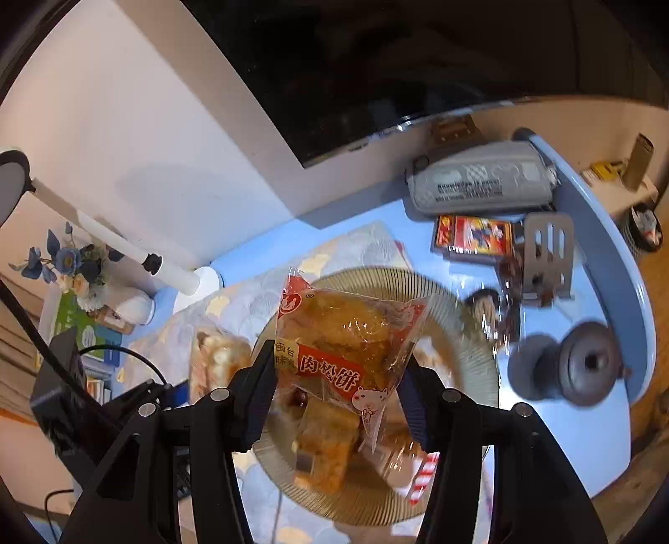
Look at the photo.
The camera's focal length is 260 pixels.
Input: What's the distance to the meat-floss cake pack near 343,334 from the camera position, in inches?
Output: 4.0 in
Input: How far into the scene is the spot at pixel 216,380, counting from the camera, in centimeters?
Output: 16.0 cm
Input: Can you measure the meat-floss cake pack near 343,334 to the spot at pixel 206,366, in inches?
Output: 4.8 in
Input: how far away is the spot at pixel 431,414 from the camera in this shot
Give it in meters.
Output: 0.069 m
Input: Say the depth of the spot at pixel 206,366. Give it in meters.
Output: 0.165 m
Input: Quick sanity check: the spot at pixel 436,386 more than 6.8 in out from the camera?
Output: no
